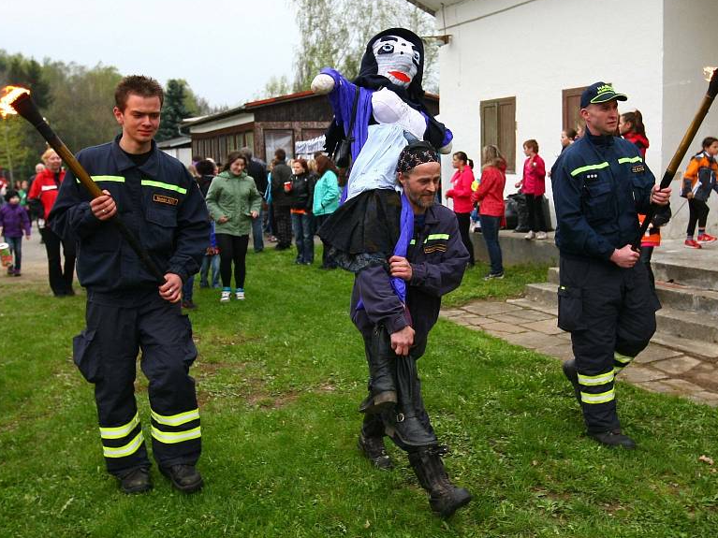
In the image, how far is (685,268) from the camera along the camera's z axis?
8024 mm

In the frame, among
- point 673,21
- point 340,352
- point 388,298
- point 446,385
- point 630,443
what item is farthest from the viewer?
point 673,21

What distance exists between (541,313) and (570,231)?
425 centimetres

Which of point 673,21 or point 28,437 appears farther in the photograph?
point 673,21

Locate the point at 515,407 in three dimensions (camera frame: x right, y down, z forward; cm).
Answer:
(112, 100, 519)

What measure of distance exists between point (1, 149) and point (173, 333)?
2117 inches

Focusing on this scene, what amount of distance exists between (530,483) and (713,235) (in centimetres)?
803

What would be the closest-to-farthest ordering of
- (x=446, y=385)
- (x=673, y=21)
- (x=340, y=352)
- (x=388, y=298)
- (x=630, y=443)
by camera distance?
(x=388, y=298)
(x=630, y=443)
(x=446, y=385)
(x=340, y=352)
(x=673, y=21)

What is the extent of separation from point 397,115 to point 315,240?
12621 mm

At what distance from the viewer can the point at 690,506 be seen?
3.68m

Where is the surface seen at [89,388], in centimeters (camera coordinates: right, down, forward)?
(-222, 99, 597)

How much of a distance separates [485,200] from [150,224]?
7492mm

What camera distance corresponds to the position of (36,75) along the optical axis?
5949 centimetres

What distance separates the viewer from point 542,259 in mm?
11039

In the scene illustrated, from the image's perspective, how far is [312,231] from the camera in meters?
13.2

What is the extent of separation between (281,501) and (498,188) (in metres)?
7.59

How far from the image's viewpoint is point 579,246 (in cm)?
444

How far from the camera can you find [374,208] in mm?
3758

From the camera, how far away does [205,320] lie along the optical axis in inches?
335

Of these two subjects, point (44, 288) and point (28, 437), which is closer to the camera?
point (28, 437)

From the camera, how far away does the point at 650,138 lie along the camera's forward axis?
33.2ft

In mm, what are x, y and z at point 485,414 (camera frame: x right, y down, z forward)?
(881, 1018, 5035)
